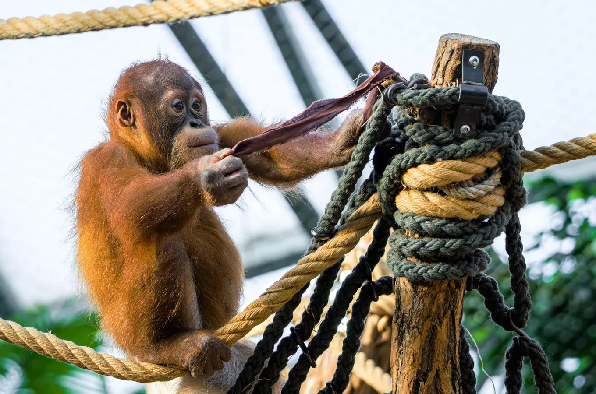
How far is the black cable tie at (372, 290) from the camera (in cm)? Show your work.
Edges: (366, 281), (378, 300)
Actual size ≈ 4.3 cm
Size in the image = √((378 − 366)² + (300 − 281)²) = 22 px
Focal length ≈ 2570 px
Distance = focal length × actual size / size in the image = 2570 × 4.3 / 22 = 502.3 cm
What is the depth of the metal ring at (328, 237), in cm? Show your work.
Edges: (310, 230), (342, 227)
Actual size ≈ 6.1 cm
Size in the image = √((342 − 310)² + (230 − 227)²) = 32 px
Distance = focal length × actual size / size in the image = 2570 × 6.1 / 32 = 489.9 cm
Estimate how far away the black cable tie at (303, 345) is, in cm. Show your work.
Edges: (291, 327), (315, 367)
Actual size ≈ 9.1 cm
Size in the image = √((315 − 291)² + (367 − 327)²) = 47 px
Distance = focal length × actual size / size in the image = 2570 × 9.1 / 47 = 497.6 cm
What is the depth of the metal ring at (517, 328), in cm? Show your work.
Edges: (511, 307), (529, 340)
Actual size ≈ 7.2 cm
Size in the image = √((529 − 511)² + (340 − 307)²) = 38 px
Distance = focal length × actual size / size in the image = 2570 × 7.2 / 38 = 486.9 cm
